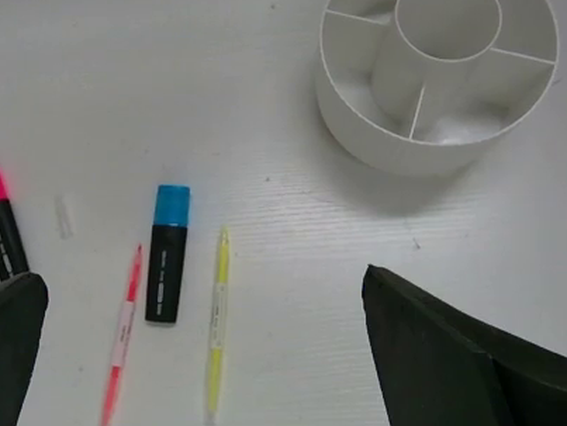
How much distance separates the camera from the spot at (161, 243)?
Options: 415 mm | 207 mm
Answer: 415 mm
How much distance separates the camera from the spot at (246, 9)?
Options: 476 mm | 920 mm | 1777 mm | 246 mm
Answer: 476 mm
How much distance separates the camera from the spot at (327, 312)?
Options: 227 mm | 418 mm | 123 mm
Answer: 418 mm
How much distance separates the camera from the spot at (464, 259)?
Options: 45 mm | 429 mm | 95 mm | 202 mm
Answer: 429 mm
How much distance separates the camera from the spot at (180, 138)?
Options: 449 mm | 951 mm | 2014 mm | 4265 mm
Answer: 449 mm
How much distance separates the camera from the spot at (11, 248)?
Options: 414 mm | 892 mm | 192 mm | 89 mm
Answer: 414 mm
